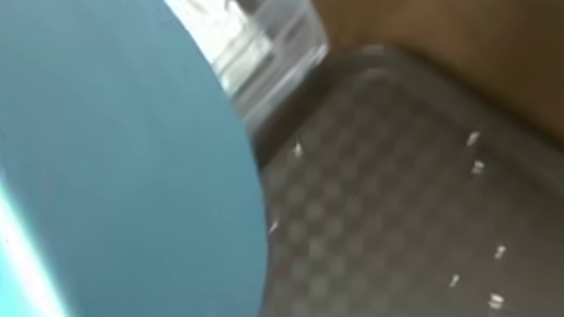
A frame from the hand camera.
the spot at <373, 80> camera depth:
41.7 centimeters
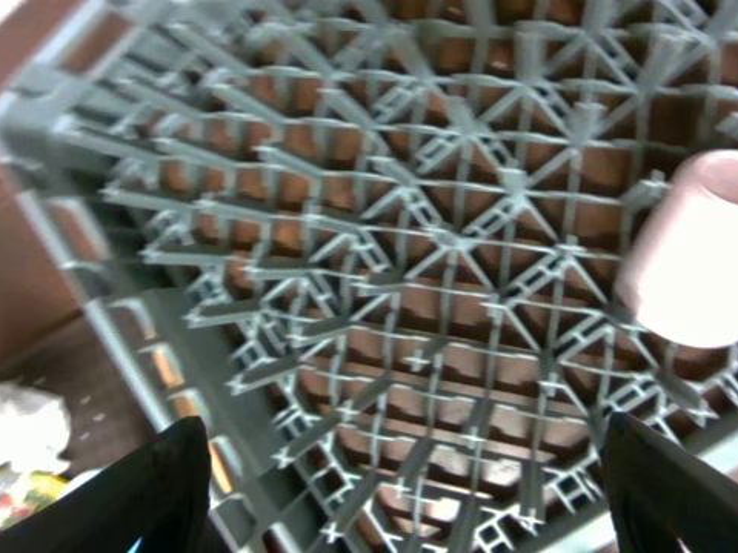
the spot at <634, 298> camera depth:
26.5 centimeters
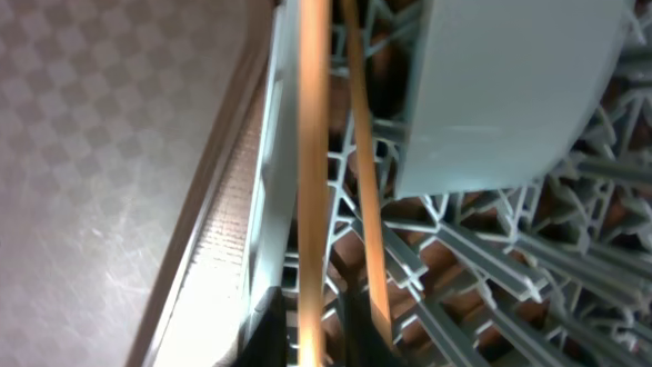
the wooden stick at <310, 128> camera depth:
7.9 centimeters
